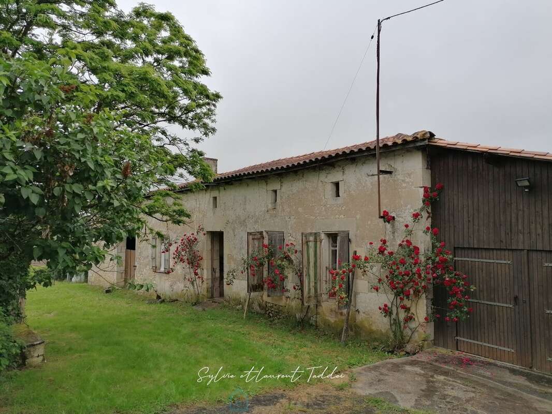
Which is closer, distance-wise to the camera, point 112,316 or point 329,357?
point 329,357

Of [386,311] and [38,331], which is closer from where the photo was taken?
[386,311]

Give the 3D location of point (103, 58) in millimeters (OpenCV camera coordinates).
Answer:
(-2718, -2342, 6035)

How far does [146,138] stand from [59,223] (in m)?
1.60

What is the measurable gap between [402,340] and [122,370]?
4.35 m

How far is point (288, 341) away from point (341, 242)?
212cm

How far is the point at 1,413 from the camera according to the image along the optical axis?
4.09m

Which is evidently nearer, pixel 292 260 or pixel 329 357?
pixel 329 357

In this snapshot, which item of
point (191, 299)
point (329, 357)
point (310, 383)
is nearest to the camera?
point (310, 383)

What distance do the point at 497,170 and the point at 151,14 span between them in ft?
22.7

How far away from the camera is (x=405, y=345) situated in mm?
6254

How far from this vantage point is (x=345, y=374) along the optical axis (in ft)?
17.1

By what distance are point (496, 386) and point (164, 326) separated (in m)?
6.32

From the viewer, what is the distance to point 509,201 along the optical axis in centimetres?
545

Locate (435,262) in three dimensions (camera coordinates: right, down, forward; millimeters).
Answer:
(2506, 868, 6016)

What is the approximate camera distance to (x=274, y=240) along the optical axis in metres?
8.95

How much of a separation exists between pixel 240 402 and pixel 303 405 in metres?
0.71

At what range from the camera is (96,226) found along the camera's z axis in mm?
3643

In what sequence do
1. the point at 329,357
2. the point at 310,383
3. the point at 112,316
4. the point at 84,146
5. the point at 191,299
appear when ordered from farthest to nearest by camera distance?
the point at 191,299
the point at 112,316
the point at 329,357
the point at 310,383
the point at 84,146

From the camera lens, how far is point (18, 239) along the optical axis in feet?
10.5

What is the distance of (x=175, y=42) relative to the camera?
7918 millimetres

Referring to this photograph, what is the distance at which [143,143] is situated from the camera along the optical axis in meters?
4.35

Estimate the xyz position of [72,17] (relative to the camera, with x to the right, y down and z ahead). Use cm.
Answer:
(-328, -305, 616)
